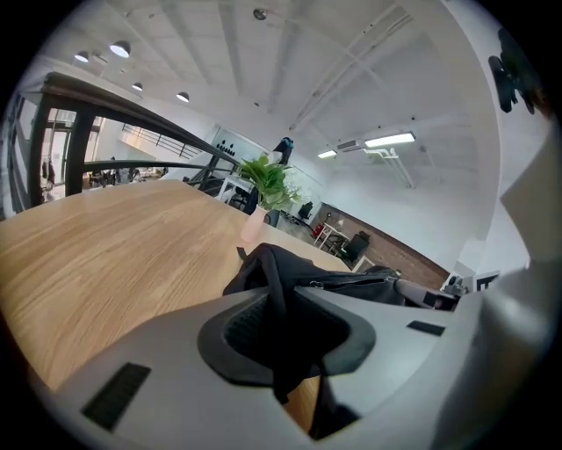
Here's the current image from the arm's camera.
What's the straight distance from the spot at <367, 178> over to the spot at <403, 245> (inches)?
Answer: 100.8 in
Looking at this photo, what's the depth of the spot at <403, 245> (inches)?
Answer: 90.8 in
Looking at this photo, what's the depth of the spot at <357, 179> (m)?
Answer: 4.307 m
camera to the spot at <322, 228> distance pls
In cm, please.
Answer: 423.7 cm
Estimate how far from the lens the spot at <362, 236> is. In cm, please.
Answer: 334.1 cm
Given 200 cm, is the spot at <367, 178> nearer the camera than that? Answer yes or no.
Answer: No
